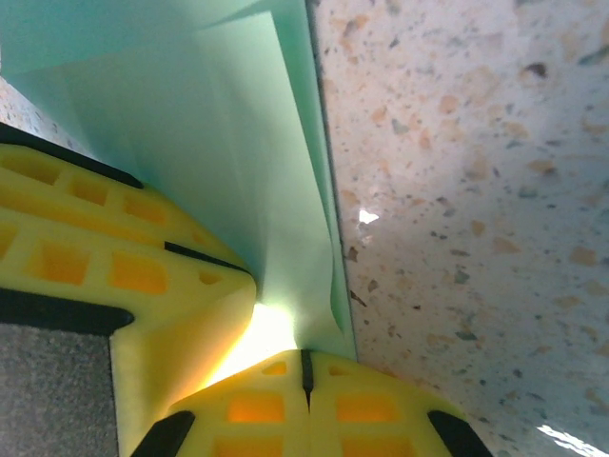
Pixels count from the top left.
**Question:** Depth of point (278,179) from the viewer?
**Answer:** 72 mm

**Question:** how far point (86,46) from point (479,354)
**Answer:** 107 mm

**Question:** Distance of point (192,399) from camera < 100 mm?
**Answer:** yes

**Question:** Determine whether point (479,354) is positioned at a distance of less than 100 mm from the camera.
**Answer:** yes

